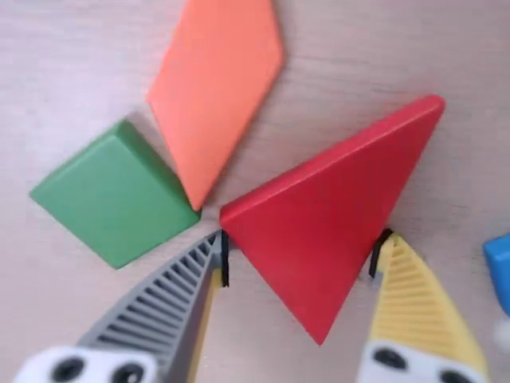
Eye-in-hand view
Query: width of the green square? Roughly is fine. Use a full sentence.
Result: In reality, the green square is 3 centimetres wide.
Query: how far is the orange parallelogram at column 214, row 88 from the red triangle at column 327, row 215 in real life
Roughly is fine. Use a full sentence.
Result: As the crow flies, the red triangle to the orange parallelogram is 5 centimetres.
